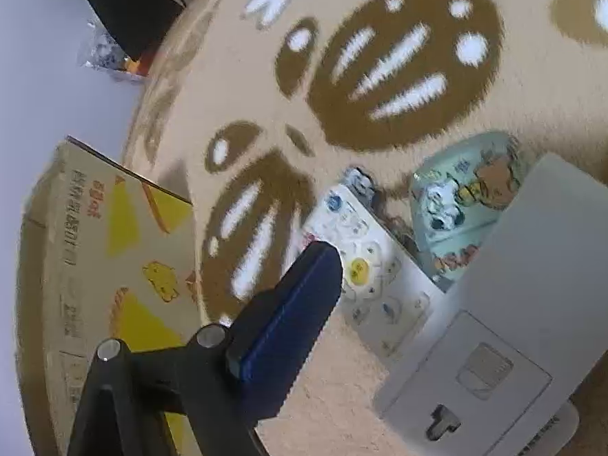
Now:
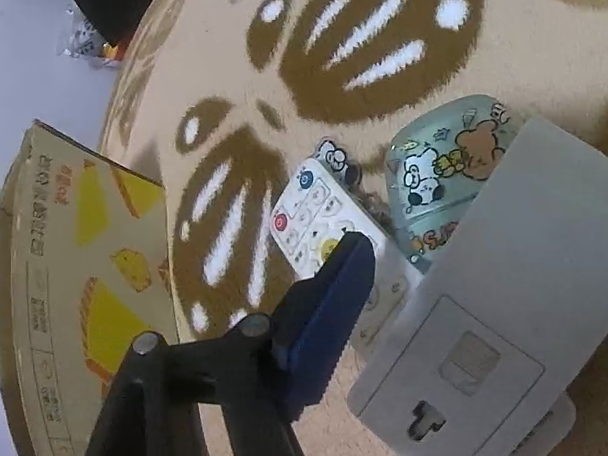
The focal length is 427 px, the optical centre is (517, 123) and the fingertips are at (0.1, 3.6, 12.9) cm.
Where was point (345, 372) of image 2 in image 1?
[366, 380]
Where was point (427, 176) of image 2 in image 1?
[448, 205]
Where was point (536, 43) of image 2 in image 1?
[549, 80]
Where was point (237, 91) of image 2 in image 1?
[266, 116]
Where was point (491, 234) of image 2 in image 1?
[505, 257]
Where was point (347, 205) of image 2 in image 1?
[373, 228]
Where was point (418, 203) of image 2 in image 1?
[440, 228]
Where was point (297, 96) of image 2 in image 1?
[325, 124]
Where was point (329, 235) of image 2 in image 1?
[357, 255]
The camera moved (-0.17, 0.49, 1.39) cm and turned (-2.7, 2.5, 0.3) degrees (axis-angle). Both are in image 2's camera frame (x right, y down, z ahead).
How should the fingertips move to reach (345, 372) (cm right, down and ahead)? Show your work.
In image 1: (366, 380)
Lens distortion: too large to triangulate
Depth by eye ~ 13.7 cm
Right of the camera ~ -6.7 cm
Down from the camera ~ 9.8 cm
From the fingertips = (right, down, depth) - fingertips = (-6.7, 9.8, 13.7) - (0.1, 3.6, 12.9) = (-6.8, 6.2, 0.8) cm
If I closed now, would that point be between the fingertips? no
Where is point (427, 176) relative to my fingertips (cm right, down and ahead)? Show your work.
In image 1: (448, 205)
Lens distortion: small
With the camera's turn undone = (448, 205) rotated by (2.7, -2.5, -0.3) degrees = (430, 185)
Parallax in y = 185 - 176 = 9 px, too small to triangulate
Depth by eye ~ 13.5 cm
Right of the camera = (x - centre x) * depth / focal length = (427 - 517) * 13.5 / 427 = -2.8 cm
Down from the camera = (y - centre y) * depth / focal length = (176 - 123) * 13.5 / 427 = 1.7 cm
From the fingertips = (right, down, depth) - fingertips = (-2.8, 1.7, 13.5) - (0.1, 3.6, 12.9) = (-2.9, -1.9, 0.6) cm
If I closed now, would that point be between the fingertips? maybe
